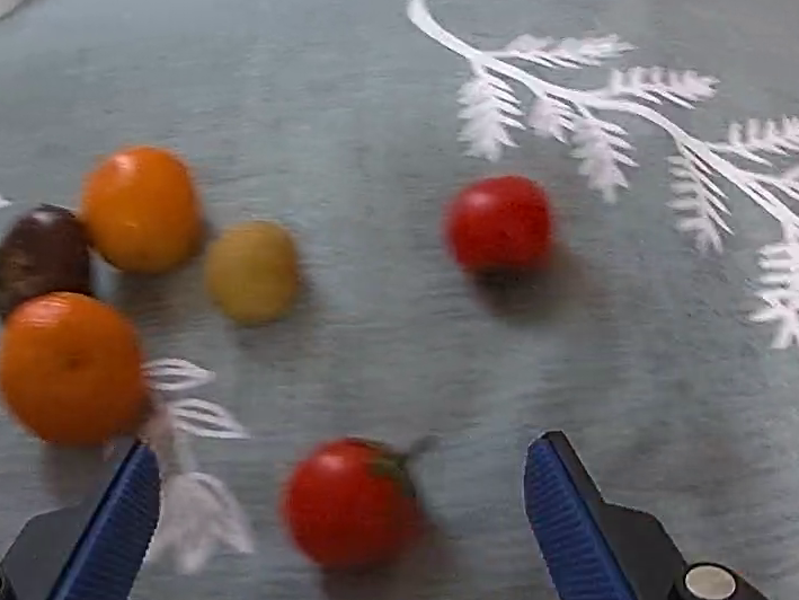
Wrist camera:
[request] Sliding the yellow-green fruit @ (250, 263) straight sideways in the image until it meets the large orange mandarin @ (69, 380), which direction would it travel: right or left?
[reply] Left
[request] To drop the dark brown wrinkled fruit @ (44, 253) out of the shot soonest, which way should the camera pan, right or left?
[reply] Right
[request] If you stood behind the camera looking the way it points, which hand would be on the side of the dark brown wrinkled fruit @ (44, 253): right or left?
[reply] Left
[request] Imagine showing someone this image flipped left-to-right; which object would they see farther left, the yellow-green fruit @ (250, 263) or the large orange mandarin @ (69, 380)?
[reply] The yellow-green fruit
[request] A curtain is raised over the photo from its bottom edge. Which of the yellow-green fruit @ (250, 263) or the large orange mandarin @ (69, 380) gets covered first?
[reply] The large orange mandarin
